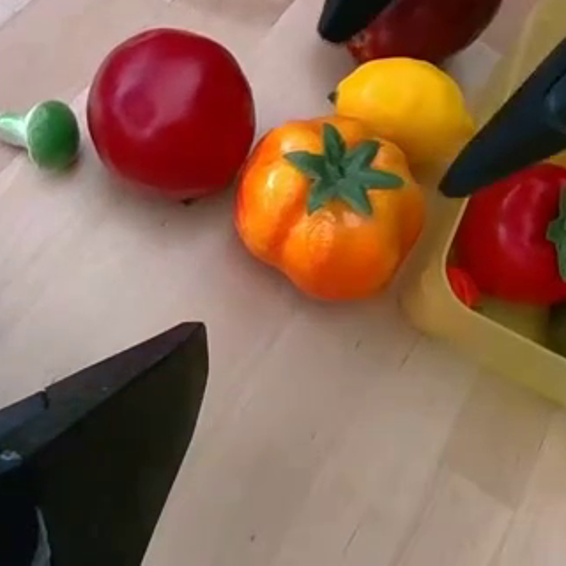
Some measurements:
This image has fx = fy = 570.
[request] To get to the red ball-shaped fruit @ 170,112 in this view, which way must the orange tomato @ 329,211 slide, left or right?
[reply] left
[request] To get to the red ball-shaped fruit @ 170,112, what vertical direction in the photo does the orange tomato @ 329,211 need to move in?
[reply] up
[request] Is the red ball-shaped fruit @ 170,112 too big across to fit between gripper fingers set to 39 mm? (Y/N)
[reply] Y
